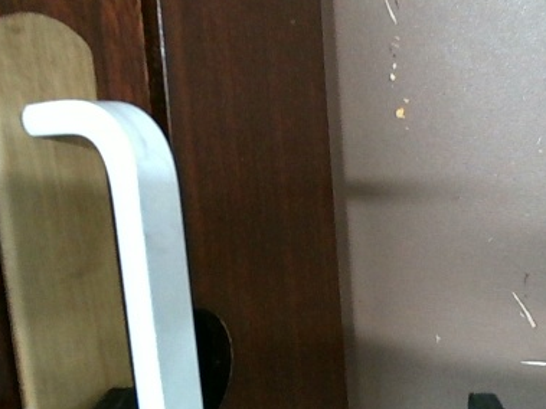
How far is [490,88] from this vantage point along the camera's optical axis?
22.1 cm

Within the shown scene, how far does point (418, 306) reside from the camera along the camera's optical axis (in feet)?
0.831

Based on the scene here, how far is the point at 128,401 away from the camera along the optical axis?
0.496 feet

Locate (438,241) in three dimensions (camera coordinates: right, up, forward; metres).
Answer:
(0.074, -0.016, 0.243)

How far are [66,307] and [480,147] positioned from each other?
0.553ft

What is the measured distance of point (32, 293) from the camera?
132 mm

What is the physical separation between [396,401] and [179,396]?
6.68 inches

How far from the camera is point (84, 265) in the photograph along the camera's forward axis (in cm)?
14.3

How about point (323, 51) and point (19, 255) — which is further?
point (323, 51)

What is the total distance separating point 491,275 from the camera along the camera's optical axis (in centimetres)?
23.2

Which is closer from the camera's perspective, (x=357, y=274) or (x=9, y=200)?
(x=9, y=200)

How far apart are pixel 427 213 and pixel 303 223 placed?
5.6 centimetres

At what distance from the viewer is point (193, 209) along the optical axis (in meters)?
0.178

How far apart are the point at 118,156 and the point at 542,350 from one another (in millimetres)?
193

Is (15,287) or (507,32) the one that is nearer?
(15,287)

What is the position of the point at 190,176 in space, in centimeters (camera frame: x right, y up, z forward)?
(-2.5, 0.9, 17.7)

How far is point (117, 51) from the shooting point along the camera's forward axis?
157 mm
